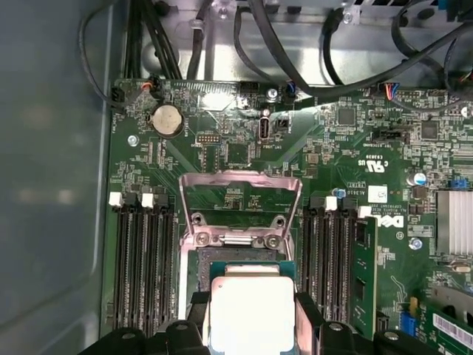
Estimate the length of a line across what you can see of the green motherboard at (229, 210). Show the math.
Real size ≈ 21.9 cm
Opposite edges: (110, 206), (437, 217)
Size in the image = √((437 - 110)² + (217 - 206)²) = 327 px
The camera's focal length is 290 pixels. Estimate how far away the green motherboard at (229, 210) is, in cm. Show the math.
Distance from the camera = focal length × real size / size in the image = 290 × 21.9 / 327 = 19.4 cm
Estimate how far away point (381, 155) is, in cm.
20.1
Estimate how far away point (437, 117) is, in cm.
20.2
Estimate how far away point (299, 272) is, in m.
0.196
